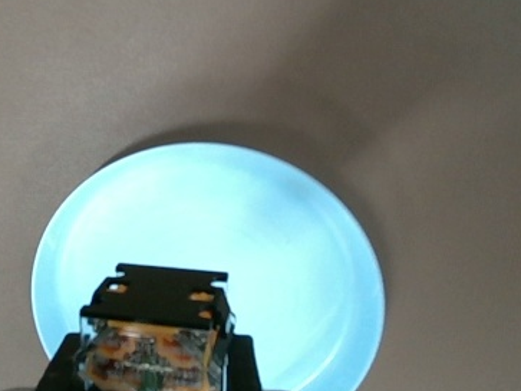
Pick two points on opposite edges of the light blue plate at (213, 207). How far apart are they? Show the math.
Physical span ≈ 17.7 cm
Edge pixels: (46, 228), (383, 305)
Span in the image = √((383 - 46)² + (305 - 228)²) = 346 px
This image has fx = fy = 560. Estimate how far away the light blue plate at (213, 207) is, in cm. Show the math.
Depth = focal length × physical span / span in the image = 560 × 17.7 / 346 = 28.6 cm
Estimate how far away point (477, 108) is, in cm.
26.5
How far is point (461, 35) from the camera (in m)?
0.26
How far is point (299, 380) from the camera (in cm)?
31.6
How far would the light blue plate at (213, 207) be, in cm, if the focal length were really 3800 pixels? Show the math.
Depth = focal length × physical span / span in the image = 3800 × 17.7 / 346 = 194.4 cm
